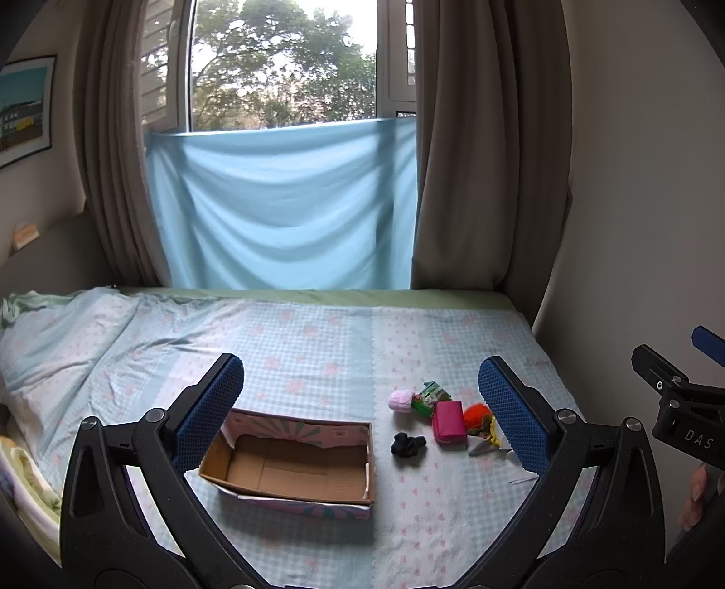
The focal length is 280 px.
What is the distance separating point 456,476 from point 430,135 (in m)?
0.952

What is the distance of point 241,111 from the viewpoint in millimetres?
934

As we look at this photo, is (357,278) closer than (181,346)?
No

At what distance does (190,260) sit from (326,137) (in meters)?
0.872

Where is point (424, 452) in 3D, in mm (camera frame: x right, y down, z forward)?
(145, 405, 554)

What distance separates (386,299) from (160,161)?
1.226 m

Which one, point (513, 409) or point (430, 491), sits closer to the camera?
point (513, 409)

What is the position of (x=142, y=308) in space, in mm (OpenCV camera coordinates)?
(-1016, 131, 986)

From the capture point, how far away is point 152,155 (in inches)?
37.50

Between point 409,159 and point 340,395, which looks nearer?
point 340,395

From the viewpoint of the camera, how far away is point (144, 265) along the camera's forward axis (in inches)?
42.51

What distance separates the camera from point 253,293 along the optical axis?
110.2 cm

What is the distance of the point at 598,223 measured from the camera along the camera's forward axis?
2.092 feet

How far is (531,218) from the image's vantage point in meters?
0.870

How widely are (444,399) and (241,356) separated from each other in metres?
0.625

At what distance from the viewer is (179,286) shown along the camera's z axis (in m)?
1.228

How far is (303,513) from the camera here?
0.392 meters

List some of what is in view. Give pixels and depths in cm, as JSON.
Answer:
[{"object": "bed", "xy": [316, 345], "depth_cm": 87.6}]
